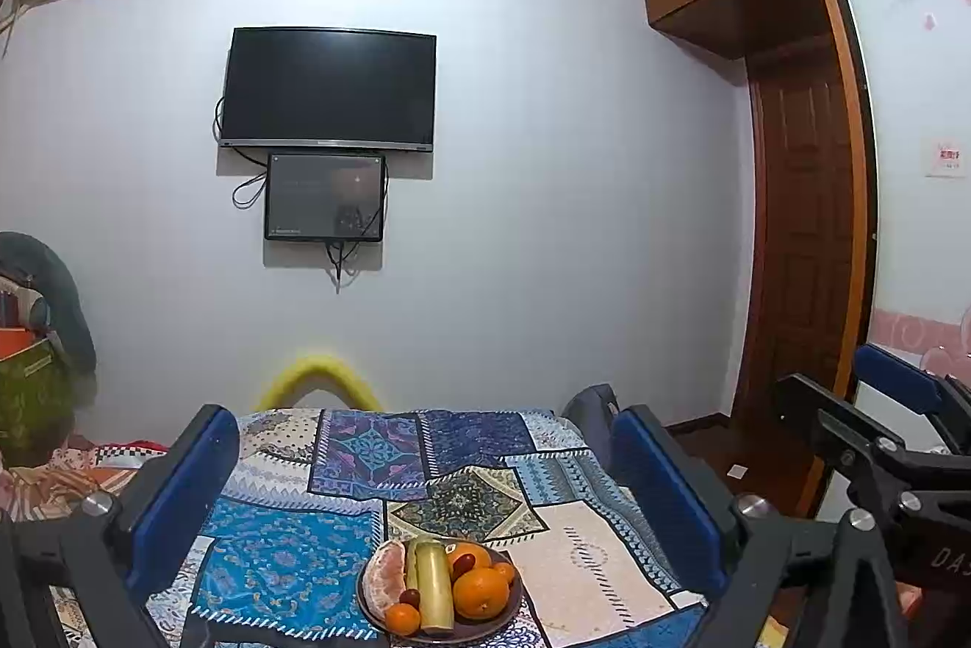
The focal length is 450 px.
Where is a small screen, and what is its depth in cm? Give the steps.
Location: (325, 197)
Opposite edges: (266, 195), (382, 198)
Size in pixels = √((382 - 266)² + (198 - 195)²) = 116 px
Physical size ≈ 38.5 cm
Distance = focal length × physical size / size in pixels = 450 × 38.5 / 116 = 149.4 cm
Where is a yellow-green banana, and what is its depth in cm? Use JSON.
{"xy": [434, 585], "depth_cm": 40.4}
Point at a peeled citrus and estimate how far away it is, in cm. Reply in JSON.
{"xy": [387, 574], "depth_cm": 42.2}
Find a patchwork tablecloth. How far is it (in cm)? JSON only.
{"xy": [293, 570], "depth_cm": 45.9}
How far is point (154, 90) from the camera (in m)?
1.33
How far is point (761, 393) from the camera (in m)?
1.81
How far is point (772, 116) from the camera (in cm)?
168.7
